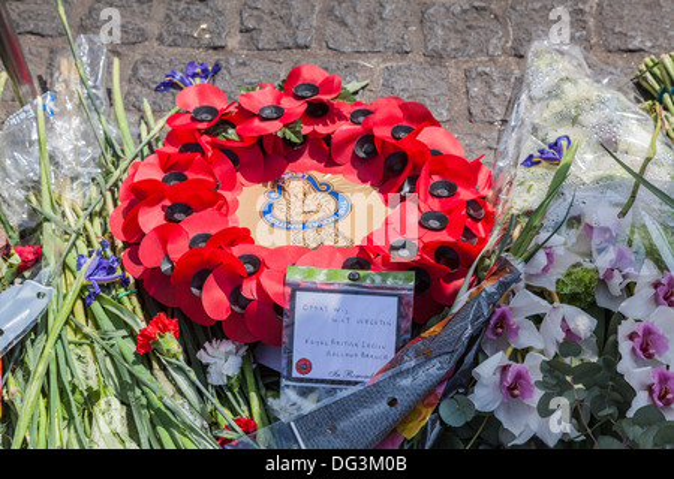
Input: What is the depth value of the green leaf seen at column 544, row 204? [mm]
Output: around 1064 millimeters
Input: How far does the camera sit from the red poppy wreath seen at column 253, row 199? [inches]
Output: around 52.9 inches
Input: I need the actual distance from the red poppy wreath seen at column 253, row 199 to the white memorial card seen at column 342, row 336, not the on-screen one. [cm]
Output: around 26.2 centimeters
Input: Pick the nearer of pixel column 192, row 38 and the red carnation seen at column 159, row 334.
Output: the red carnation seen at column 159, row 334
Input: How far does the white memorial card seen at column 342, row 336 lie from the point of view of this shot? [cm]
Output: around 115.4 centimeters
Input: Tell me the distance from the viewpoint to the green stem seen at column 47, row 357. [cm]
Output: around 120.0 centimeters
